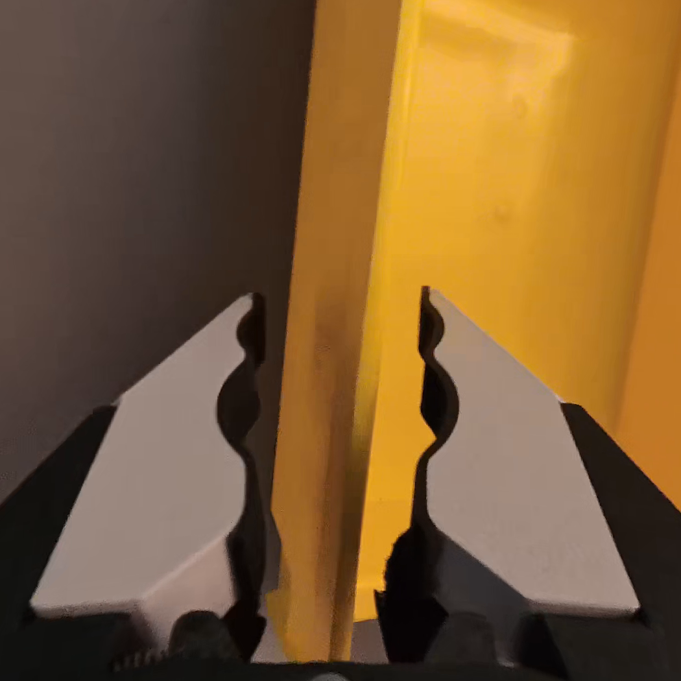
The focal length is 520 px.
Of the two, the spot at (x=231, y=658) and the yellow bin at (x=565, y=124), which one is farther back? yellow bin at (x=565, y=124)
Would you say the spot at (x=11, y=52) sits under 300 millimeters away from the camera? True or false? true
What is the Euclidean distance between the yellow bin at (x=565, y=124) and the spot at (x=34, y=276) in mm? 224
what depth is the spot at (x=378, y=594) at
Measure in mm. 240
